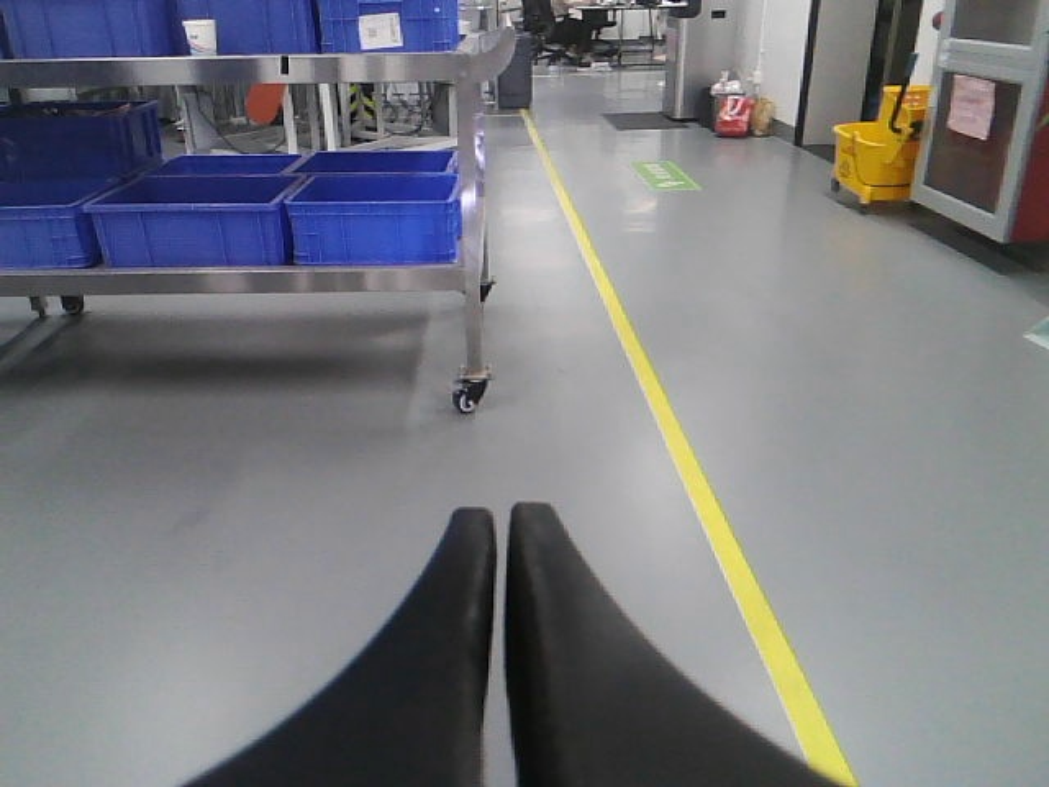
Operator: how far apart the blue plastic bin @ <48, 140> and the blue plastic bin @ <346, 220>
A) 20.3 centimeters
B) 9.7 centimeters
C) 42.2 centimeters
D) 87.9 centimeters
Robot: D
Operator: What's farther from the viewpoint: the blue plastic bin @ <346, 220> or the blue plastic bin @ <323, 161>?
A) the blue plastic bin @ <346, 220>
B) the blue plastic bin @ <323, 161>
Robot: B
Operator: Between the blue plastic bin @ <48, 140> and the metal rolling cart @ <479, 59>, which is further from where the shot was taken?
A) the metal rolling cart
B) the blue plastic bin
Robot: B
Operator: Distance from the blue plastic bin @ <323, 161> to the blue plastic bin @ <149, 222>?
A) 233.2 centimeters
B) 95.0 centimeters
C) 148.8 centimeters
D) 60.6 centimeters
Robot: D
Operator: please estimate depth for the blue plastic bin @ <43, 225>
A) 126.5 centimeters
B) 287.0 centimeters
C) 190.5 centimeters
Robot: C
